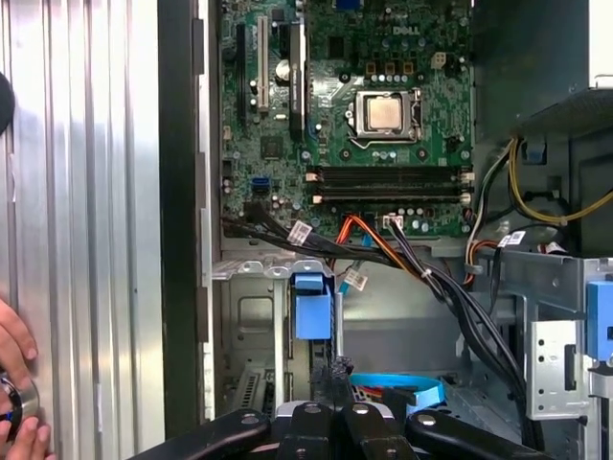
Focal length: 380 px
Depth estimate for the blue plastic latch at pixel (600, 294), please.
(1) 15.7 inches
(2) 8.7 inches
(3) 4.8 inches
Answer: (2)
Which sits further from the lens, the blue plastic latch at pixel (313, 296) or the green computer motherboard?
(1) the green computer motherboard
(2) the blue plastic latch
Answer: (1)
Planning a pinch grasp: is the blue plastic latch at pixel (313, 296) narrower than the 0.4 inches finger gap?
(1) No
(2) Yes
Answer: (1)
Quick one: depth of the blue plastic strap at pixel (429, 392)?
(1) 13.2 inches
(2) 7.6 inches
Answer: (2)
